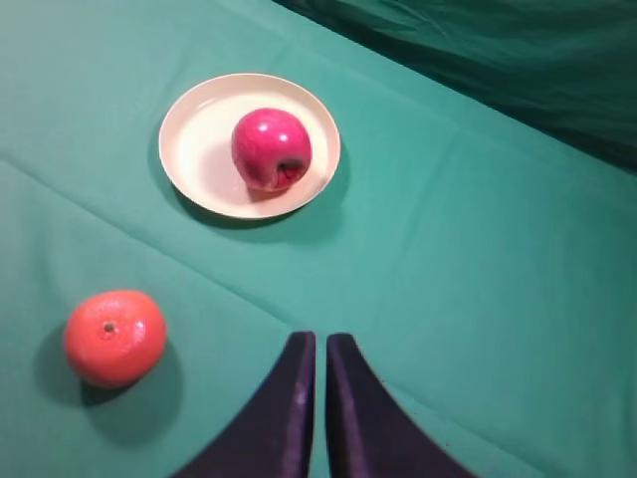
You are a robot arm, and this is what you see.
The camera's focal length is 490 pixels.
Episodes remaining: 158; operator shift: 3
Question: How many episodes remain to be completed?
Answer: There are 158 episodes remaining.

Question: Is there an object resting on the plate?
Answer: Yes, there is.

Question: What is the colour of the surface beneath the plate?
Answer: The surface beneath the plate is green.

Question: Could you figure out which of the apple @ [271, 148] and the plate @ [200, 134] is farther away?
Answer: Farther: the plate

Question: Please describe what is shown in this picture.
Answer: The picture shows a pale round plate holding a reddish-pink, apple-like object, with another round red object to its lower left on a green surface and dark gripper fingers at the bottom edge.

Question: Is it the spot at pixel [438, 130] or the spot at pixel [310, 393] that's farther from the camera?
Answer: The spot at pixel [438, 130] sits farther back.

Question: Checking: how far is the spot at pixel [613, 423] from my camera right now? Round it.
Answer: It's 17 in away.

